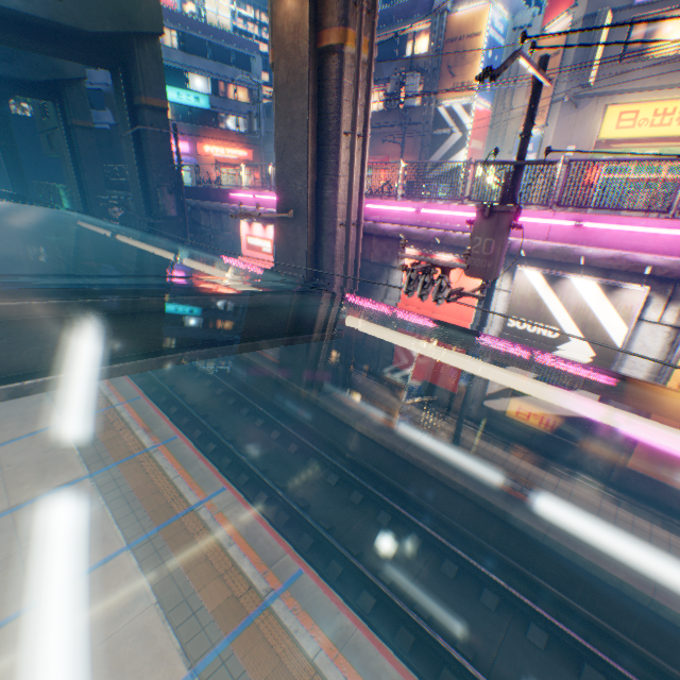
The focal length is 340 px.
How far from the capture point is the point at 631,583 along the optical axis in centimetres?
720

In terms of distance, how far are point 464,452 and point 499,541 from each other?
2.49 meters

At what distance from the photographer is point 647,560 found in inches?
302

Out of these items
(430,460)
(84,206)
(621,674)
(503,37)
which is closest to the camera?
(621,674)

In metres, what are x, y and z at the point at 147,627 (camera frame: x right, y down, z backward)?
(-3.43, 5.12, -6.05)

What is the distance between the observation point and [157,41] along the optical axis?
671 inches

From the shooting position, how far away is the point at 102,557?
7137 mm

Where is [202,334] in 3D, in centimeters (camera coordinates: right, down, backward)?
(-69, -3, -171)

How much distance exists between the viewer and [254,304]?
1800 millimetres

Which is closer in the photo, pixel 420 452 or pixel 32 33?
pixel 420 452

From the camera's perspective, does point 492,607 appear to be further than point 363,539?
No

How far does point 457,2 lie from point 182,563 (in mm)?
30042

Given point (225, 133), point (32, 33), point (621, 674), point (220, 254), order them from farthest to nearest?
point (225, 133), point (32, 33), point (621, 674), point (220, 254)

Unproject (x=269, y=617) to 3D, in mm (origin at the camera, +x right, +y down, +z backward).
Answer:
(-1306, 5136, -6285)

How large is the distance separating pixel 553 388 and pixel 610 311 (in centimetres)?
823

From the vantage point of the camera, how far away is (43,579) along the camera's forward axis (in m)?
6.69

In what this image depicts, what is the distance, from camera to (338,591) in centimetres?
802

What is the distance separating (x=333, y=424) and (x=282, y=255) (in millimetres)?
6471

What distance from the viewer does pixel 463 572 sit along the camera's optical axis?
847 centimetres

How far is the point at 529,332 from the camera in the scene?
9188 mm

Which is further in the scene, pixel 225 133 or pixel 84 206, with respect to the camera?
pixel 225 133

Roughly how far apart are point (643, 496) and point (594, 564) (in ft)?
9.38

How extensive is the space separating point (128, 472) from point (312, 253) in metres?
8.47
